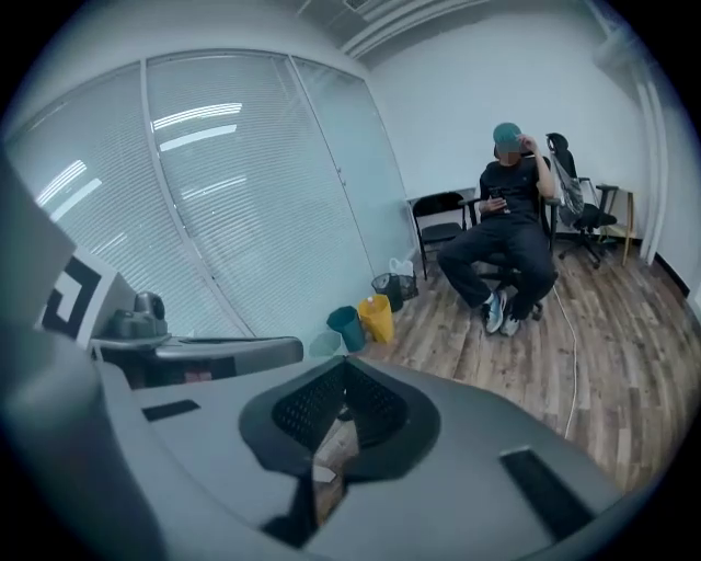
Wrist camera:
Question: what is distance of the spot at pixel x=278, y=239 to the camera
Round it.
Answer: Measured from the camera, the spot at pixel x=278, y=239 is 0.86 m away.

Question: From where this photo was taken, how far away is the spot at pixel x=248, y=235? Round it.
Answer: The distance from the camera to the spot at pixel x=248, y=235 is 0.75 m.

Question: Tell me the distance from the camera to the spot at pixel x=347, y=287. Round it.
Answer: The spot at pixel x=347, y=287 appears at a camera distance of 1.25 m.

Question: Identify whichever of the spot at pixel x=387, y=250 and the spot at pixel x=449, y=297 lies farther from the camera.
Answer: Measured from the camera, the farther of the spot at pixel x=387, y=250 and the spot at pixel x=449, y=297 is the spot at pixel x=387, y=250.

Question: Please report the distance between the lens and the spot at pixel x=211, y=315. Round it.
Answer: Along the camera's viewing axis, the spot at pixel x=211, y=315 is 0.65 m out.

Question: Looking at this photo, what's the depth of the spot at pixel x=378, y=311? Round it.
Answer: The estimated depth of the spot at pixel x=378, y=311 from the camera is 1.12 m.

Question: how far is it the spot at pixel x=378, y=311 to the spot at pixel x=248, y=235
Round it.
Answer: The vector from the spot at pixel x=378, y=311 to the spot at pixel x=248, y=235 has a length of 0.93 m.

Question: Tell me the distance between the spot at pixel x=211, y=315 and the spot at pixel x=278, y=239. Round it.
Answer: As the crow flies, the spot at pixel x=211, y=315 to the spot at pixel x=278, y=239 is 0.53 m.

